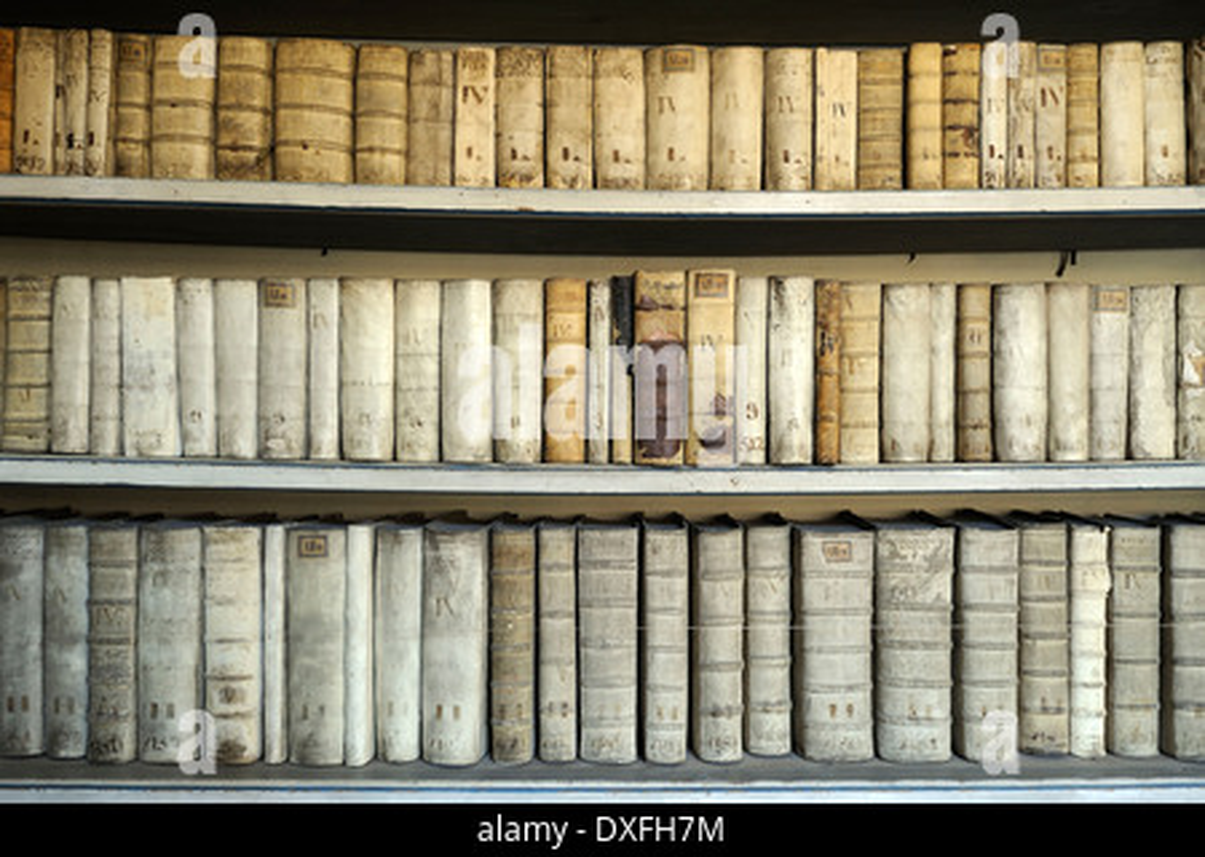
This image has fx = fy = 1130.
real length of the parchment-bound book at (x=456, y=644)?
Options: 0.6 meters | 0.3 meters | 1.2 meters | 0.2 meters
0.3 meters
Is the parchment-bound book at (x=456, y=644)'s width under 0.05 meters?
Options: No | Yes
No
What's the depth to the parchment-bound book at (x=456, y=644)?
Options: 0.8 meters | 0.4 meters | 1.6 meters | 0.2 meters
1.6 meters
